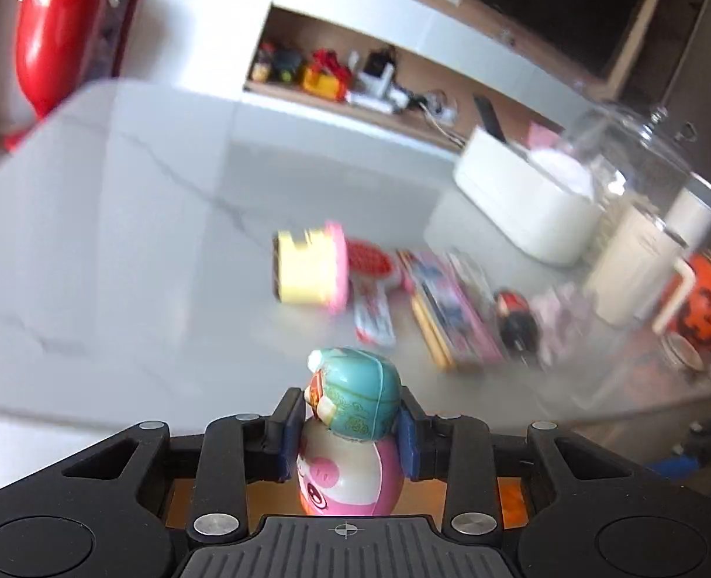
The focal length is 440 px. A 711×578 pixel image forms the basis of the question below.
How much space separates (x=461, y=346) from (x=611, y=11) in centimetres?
238.7

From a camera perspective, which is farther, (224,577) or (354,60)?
(354,60)

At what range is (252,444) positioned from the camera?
0.096 m

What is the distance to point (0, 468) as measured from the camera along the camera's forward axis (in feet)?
0.555

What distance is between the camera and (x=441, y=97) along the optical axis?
199.8 centimetres

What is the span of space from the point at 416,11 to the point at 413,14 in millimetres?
16

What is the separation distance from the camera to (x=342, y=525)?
6.0 centimetres

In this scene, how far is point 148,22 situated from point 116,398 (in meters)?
1.512

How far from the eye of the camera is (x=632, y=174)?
0.586m

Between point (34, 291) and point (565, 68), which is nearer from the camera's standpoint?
point (34, 291)

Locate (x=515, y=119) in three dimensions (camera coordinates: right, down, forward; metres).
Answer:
(0.810, -0.850, 2.007)

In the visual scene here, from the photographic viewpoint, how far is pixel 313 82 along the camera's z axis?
163.1 centimetres

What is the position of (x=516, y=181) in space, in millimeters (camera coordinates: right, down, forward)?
(213, -141, 543)

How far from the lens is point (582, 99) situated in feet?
6.149

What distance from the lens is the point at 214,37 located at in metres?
1.300

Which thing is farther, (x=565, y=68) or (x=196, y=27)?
(x=565, y=68)

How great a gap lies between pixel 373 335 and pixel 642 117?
0.603 m

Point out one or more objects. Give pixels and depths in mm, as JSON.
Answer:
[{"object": "pig figurine", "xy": [346, 432], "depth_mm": 115}]
